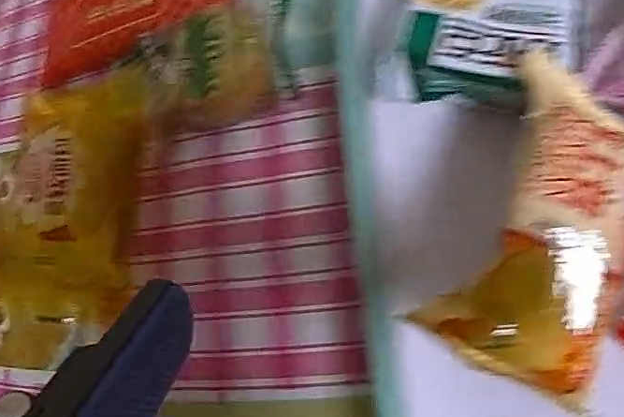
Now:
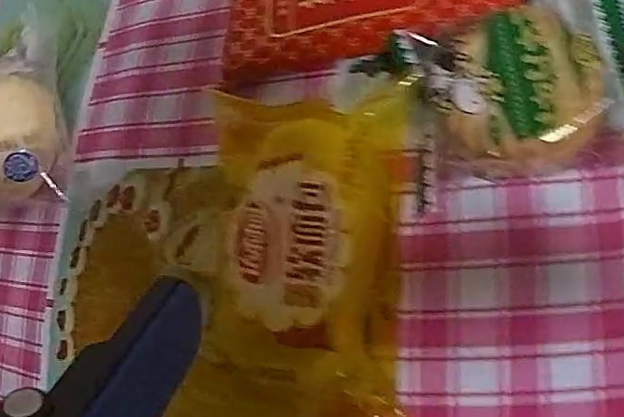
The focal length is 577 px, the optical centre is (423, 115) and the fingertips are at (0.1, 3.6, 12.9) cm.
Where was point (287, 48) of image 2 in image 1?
[79, 55]
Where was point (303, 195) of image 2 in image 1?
[57, 145]
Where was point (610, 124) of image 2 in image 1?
[274, 84]
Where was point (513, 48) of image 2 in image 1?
[200, 36]
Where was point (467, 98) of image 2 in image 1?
[169, 75]
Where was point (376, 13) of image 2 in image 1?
[132, 23]
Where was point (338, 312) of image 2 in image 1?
[77, 222]
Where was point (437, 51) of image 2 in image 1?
[159, 44]
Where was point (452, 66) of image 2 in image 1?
[166, 54]
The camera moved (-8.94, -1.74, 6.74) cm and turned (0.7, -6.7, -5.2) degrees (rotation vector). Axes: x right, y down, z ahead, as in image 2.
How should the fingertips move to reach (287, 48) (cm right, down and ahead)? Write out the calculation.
Match in image 1: (79, 55)
Lens distortion: too large to triangulate
Depth by eye ~ 20.2 cm
Right of the camera = (x - centre x) * depth / focal length = (287 - 423) * 20.2 / 577 = -4.8 cm
Down from the camera = (y - centre y) * depth / focal length = (48 - 115) * 20.2 / 577 = -2.3 cm
Offset = (right, down, depth) - fingertips = (-4.8, -2.3, 20.2) - (0.1, 3.6, 12.9) = (-4.9, -5.9, 7.3) cm
Between the fingers? no
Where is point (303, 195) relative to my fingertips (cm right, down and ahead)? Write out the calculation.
Match in image 1: (57, 145)
Lens distortion: too large to triangulate
Depth by eye ~ 13.8 cm
Right of the camera = (x - centre x) * depth / focal length = (303 - 423) * 13.8 / 577 = -2.9 cm
Down from the camera = (y - centre y) * depth / focal length = (195 - 115) * 13.8 / 577 = 1.9 cm
Offset = (right, down, depth) - fingertips = (-2.9, 1.9, 13.8) - (0.1, 3.6, 12.9) = (-3.0, -1.7, 0.9) cm
Between the fingers? maybe
